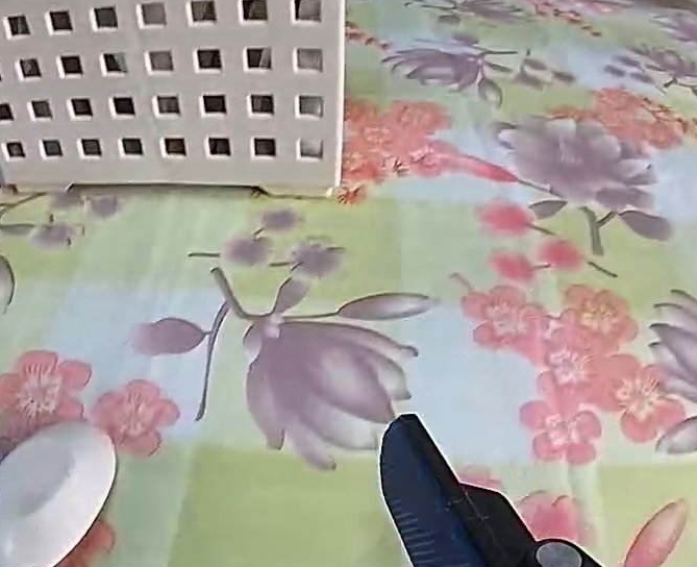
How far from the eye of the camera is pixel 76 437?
15.9 centimetres

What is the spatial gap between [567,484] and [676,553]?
0.133 ft

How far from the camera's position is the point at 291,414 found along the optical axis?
7.08 inches

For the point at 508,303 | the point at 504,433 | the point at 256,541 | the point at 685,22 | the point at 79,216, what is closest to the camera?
the point at 256,541

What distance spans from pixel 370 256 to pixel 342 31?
0.078m

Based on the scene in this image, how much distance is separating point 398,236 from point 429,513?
15.0cm

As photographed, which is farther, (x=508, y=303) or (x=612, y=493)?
(x=508, y=303)

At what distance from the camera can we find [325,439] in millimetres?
175

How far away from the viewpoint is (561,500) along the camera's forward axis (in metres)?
0.164

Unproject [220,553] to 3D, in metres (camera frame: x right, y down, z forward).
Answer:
(-0.029, 0.068, 0.148)

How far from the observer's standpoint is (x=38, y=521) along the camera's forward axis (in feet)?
0.431

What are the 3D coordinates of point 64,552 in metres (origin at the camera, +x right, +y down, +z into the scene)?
(-0.064, 0.065, 0.132)

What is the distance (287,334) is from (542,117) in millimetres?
187

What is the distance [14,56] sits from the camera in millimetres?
199

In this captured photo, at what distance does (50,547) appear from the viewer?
130 mm

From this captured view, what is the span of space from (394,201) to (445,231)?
0.084 feet

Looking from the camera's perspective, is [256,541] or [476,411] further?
[476,411]

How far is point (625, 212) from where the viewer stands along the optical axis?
0.257 m

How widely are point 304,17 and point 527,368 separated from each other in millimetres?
132

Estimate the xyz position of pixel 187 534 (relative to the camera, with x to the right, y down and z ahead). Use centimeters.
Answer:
(-3.8, 6.4, 15.1)

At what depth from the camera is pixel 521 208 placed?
0.828ft

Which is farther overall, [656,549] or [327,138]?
[327,138]

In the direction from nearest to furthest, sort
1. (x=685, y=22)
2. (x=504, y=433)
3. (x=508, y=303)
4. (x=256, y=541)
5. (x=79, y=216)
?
(x=256, y=541) < (x=504, y=433) < (x=508, y=303) < (x=79, y=216) < (x=685, y=22)
